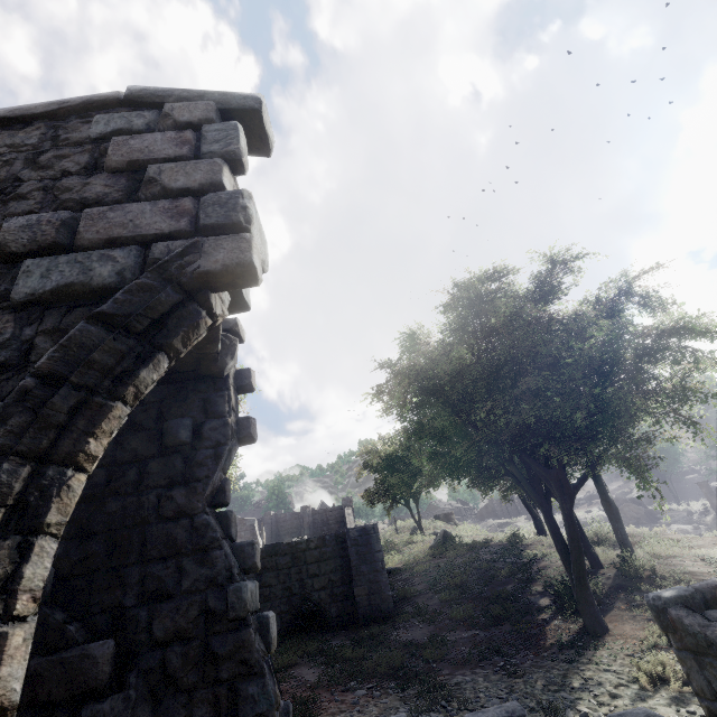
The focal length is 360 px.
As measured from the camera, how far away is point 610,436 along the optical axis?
904 centimetres

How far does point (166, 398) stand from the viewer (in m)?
5.25

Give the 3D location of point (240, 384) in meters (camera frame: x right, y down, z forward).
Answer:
(-1.86, 0.41, 5.64)

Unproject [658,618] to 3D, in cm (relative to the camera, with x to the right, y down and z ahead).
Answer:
(366, 318, 438)

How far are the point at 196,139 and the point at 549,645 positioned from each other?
11963 mm

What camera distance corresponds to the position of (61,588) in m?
4.09

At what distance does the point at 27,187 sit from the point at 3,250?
0.76 meters

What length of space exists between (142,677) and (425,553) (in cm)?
2040

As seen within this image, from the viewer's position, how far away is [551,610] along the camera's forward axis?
34.1 feet

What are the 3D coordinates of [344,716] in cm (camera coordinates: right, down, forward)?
(-27, 695, 696)

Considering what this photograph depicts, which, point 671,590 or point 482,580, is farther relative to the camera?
point 482,580

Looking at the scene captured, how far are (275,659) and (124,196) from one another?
12.5 meters

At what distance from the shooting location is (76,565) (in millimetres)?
4207

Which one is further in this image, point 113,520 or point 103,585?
point 113,520

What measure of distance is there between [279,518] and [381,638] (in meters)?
34.1

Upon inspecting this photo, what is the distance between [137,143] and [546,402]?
341 inches

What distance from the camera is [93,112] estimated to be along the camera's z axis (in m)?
3.11

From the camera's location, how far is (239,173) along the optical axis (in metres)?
2.82

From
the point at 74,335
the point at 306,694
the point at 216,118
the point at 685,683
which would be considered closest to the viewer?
the point at 74,335

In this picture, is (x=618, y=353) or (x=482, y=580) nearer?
(x=618, y=353)

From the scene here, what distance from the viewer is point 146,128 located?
2.91 meters

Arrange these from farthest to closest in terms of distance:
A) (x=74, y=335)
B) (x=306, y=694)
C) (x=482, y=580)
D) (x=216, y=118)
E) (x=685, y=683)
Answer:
(x=482, y=580), (x=306, y=694), (x=685, y=683), (x=216, y=118), (x=74, y=335)

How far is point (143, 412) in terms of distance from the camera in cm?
515
